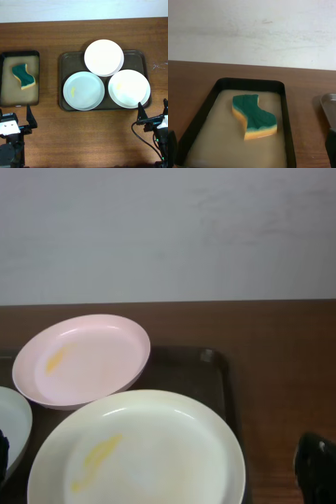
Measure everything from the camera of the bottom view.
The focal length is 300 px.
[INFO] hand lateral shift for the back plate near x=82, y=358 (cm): 10.0 to the left
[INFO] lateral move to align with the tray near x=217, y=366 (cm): 9.1 to the right
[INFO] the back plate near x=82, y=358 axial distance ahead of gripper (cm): 31.8
